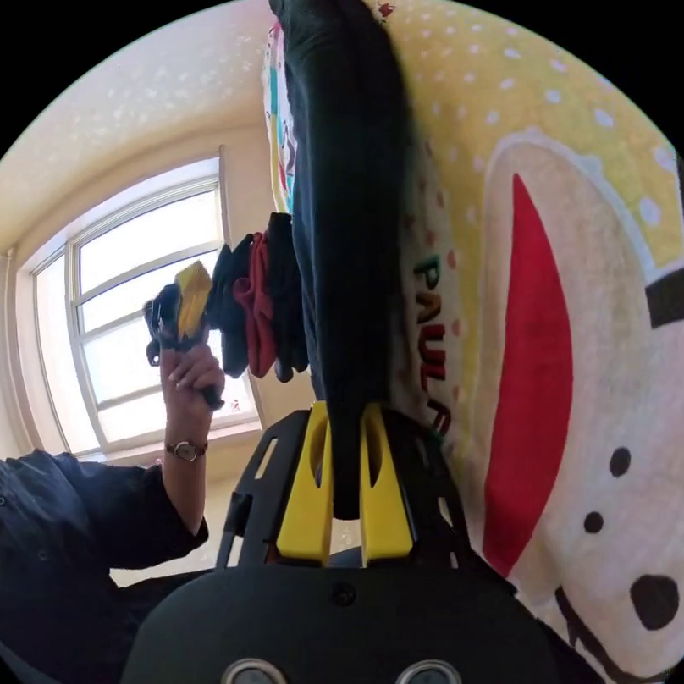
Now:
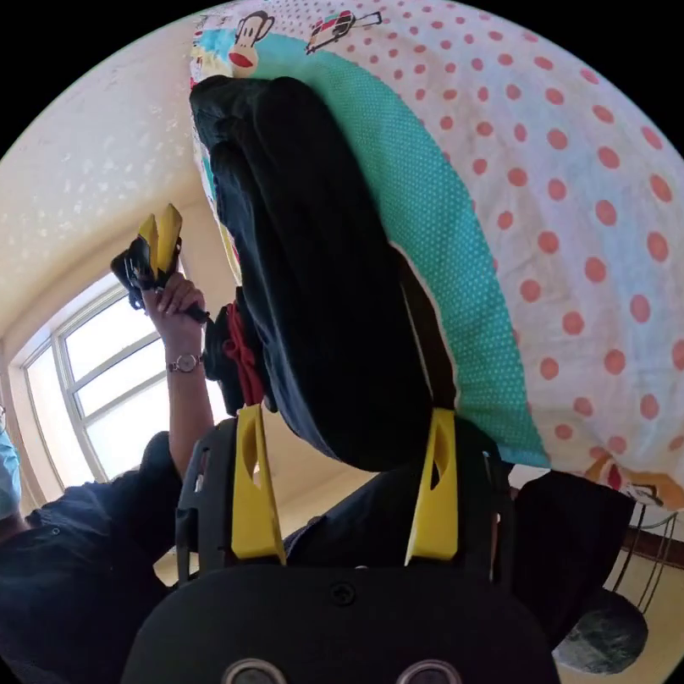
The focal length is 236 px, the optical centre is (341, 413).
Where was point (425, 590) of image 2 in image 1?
on the gripper
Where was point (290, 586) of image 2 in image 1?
on the gripper
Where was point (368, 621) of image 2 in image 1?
on the gripper
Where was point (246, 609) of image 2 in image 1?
on the gripper
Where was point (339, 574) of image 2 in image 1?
on the gripper
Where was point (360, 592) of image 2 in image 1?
on the gripper
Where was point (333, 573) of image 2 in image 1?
on the gripper
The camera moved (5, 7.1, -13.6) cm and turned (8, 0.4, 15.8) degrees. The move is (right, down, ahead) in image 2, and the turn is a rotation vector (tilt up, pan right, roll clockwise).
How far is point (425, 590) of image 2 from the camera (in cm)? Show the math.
In image 1: it moves with the camera, so can't triangulate
Depth ≈ 4.4 cm
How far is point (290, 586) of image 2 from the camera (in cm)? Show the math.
In image 1: it moves with the camera, so can't triangulate
Depth ≈ 4.5 cm
